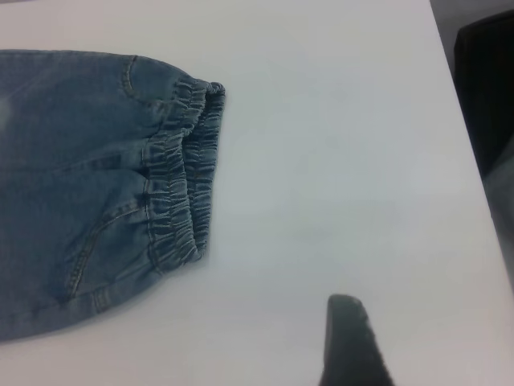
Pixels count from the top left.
need width of the waistband at column 181, row 184 66mm
Compute the depth of the waistband at column 181, row 184 in camera coordinates. 482mm
